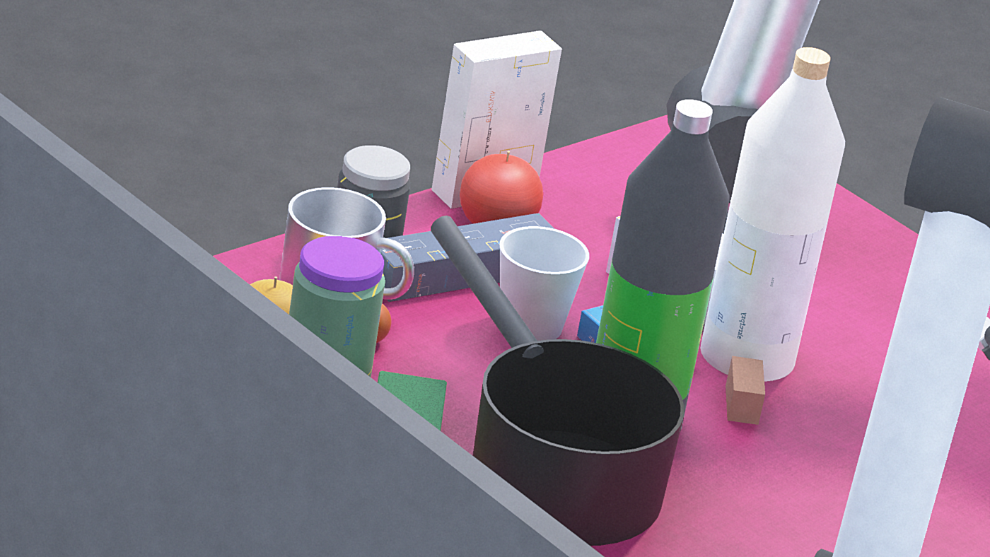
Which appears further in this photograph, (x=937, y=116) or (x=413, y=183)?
(x=413, y=183)

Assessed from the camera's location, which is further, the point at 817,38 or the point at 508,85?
the point at 817,38

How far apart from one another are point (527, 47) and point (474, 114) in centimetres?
8.2

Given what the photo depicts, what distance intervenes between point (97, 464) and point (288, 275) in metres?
0.475

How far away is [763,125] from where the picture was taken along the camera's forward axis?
2.820 metres

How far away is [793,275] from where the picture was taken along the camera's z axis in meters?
2.871

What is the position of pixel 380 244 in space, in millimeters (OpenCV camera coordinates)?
(-102, -30, 2894)

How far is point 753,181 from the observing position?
283.5cm

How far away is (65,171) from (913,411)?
649 mm

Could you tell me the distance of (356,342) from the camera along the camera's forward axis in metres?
2.743

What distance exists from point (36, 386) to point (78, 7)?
7.518 ft

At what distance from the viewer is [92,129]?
443.3 centimetres

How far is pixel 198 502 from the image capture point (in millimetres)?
2378

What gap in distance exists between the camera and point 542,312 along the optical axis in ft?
9.527

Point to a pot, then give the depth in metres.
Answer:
(571, 415), 2.794 metres

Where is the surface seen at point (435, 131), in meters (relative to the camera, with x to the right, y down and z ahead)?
(-0.084, -0.209, 4.569)

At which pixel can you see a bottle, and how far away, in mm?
[776,223], 2841 mm

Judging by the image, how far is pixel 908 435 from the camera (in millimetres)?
2329

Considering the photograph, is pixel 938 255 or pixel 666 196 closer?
pixel 938 255
